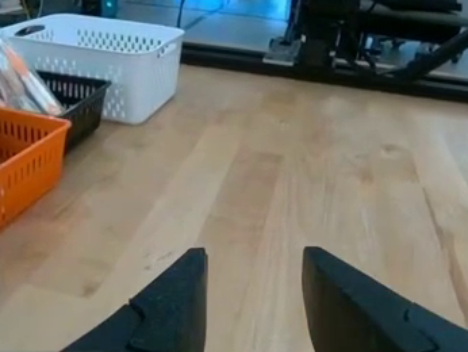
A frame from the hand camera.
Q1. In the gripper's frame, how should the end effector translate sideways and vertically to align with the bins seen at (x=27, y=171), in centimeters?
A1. Left by 15.1 centimeters, then down by 4.8 centimeters

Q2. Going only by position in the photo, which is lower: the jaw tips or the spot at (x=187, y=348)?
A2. The spot at (x=187, y=348)

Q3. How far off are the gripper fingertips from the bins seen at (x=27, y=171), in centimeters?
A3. Approximately 27.0 centimeters

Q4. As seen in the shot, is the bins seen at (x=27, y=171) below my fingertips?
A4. No

